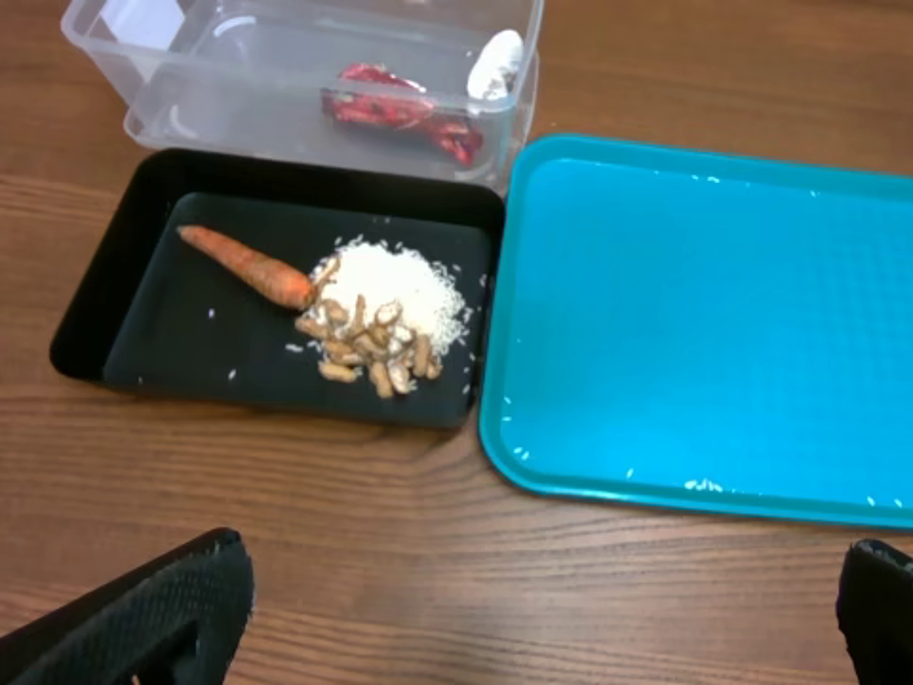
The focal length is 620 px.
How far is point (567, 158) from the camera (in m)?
0.53
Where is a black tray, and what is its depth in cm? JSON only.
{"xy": [172, 332], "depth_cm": 42.6}
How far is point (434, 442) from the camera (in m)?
0.41
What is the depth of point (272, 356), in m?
0.43
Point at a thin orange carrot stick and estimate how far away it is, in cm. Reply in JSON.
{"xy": [282, 284], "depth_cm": 42.5}
